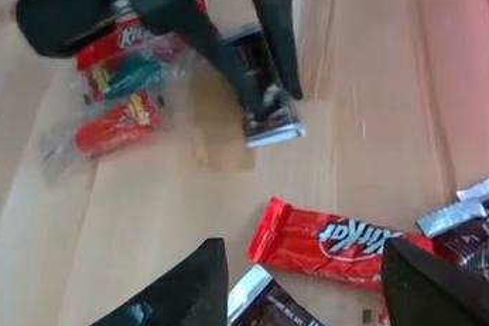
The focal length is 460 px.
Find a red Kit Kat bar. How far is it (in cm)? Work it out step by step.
Location: (311, 243)
Edge pixels: (332, 278), (348, 218)
Size in the image = √((348 − 332)² + (278 − 218)²) = 62 px
Real size ≈ 2.9 cm
Depth = focal length × real size / size in the image = 460 × 2.9 / 62 = 21.5 cm
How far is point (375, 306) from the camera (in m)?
0.206
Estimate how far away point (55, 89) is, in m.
0.282
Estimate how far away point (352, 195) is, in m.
0.235
